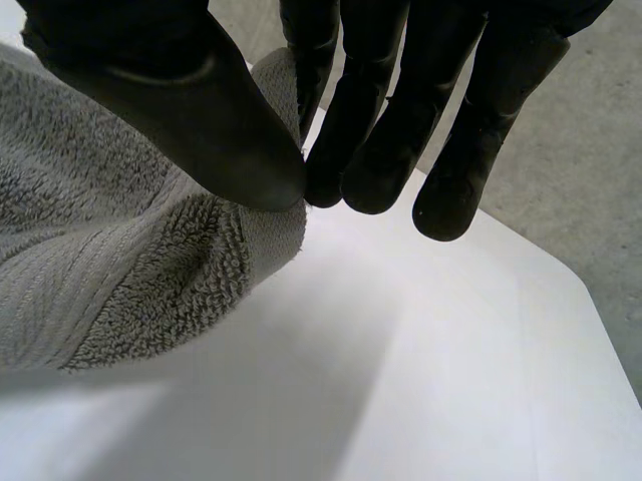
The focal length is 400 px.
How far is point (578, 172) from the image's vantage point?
56.2 cm

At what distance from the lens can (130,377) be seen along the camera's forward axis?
0.162 metres

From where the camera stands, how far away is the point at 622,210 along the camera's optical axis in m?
0.558

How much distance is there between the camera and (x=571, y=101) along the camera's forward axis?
1.757 ft

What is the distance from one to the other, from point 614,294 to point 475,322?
41.8cm

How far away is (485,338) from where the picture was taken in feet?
1.049

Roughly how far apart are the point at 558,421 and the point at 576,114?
439 millimetres

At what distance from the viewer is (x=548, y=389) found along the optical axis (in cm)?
30.4

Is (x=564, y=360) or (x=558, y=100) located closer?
(x=564, y=360)

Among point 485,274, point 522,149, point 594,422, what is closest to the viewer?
point 594,422

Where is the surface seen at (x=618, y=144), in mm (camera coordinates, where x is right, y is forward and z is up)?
(410, 533, 126)

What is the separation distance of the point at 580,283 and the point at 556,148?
199mm

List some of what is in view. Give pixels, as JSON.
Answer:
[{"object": "towel", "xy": [110, 261]}]

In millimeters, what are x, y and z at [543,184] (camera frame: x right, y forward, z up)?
(336, 585, 78)

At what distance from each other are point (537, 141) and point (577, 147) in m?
0.052

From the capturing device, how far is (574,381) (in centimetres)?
33.4

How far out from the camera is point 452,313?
0.326 metres

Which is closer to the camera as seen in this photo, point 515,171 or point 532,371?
point 532,371
